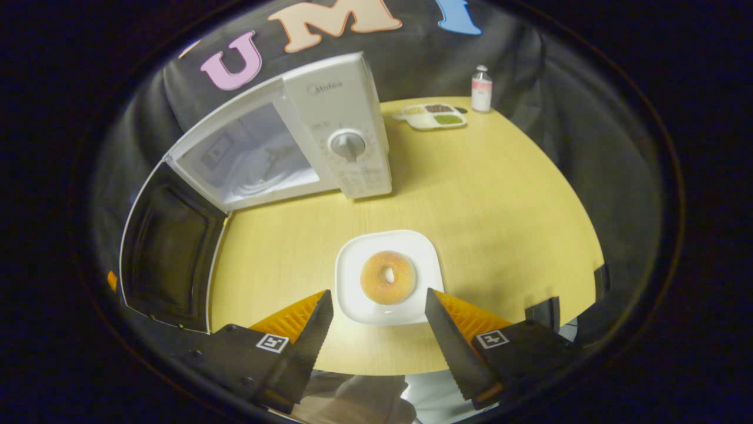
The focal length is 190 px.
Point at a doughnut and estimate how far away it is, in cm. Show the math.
Position in the image: (388, 272)
Endpoints: (360, 277), (415, 277)
Span in the image = 415 - 360 = 55 px
True span ≈ 7.0 cm
Depth = focal length · true span / span in the image = 190 · 7.0 / 55 = 24.2 cm
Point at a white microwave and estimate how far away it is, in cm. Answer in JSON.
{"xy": [265, 136], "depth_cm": 38.8}
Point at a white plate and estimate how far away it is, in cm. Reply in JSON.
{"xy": [406, 242], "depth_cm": 26.3}
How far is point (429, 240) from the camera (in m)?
0.255
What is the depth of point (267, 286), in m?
0.268
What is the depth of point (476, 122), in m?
0.383
